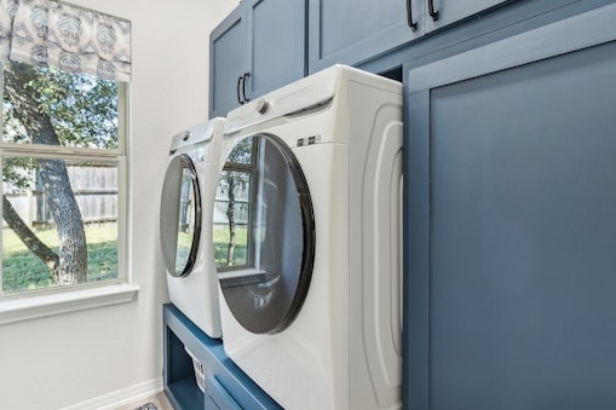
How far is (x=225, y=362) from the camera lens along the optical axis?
1458 mm

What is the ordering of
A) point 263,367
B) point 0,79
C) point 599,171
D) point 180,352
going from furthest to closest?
point 180,352 → point 0,79 → point 263,367 → point 599,171

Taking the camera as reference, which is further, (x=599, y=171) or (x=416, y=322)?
(x=416, y=322)

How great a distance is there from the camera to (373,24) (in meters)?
1.13

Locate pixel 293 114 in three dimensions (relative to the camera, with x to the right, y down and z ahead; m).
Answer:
(-0.04, -0.28, 1.06)

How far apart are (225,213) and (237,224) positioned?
0.11 m

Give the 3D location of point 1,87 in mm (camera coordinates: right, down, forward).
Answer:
(-1667, -646, 1998)

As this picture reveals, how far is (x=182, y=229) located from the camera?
1.87 metres

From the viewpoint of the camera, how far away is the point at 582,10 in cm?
67

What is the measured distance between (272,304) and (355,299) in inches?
10.1

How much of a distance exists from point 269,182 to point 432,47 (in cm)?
62

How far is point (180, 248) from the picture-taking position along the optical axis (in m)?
1.87

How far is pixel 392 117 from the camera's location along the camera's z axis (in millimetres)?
1036

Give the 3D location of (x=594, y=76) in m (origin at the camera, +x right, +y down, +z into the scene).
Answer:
(0.57, -0.26, 0.65)

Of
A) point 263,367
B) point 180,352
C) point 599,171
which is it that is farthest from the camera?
point 180,352

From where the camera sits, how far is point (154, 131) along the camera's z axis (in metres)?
2.36

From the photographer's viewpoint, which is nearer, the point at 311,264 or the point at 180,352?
the point at 311,264

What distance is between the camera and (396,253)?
1076 millimetres

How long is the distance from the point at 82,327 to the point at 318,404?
184 cm

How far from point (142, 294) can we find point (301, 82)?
76.4 inches

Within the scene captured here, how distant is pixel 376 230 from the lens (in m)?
1.02

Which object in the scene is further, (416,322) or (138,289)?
(138,289)

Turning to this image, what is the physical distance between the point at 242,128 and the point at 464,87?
2.64 ft
